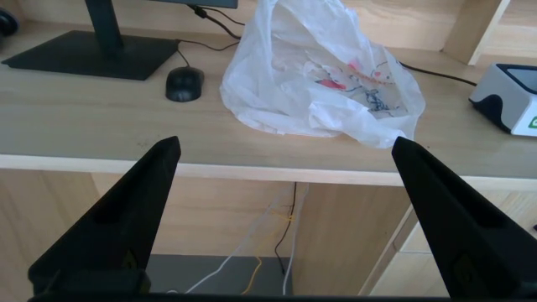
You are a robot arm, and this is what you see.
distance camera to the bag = 50.4 centimeters.
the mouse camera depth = 39.1 centimeters.
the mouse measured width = 5.0 centimeters.
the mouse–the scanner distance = 46.2 centimeters.
